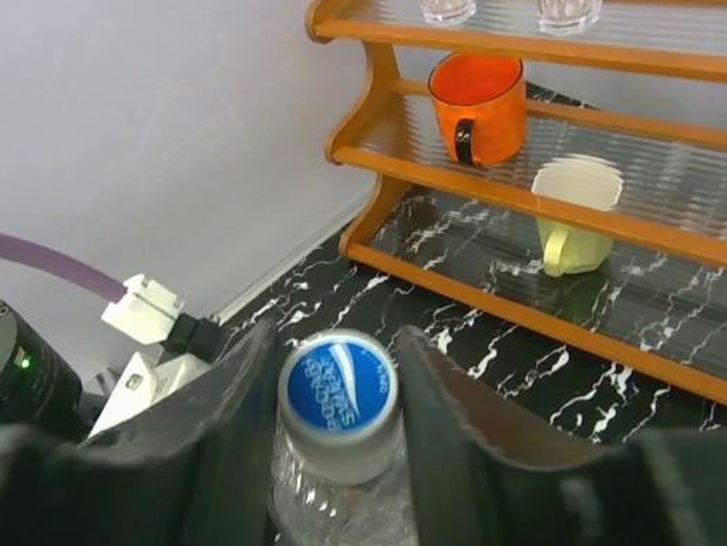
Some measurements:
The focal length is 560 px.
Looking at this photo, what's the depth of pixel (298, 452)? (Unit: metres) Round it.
0.13 m

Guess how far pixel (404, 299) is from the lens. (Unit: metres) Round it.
0.69 m

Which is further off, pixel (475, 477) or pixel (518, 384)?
pixel (518, 384)

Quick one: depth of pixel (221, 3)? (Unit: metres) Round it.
0.59 m

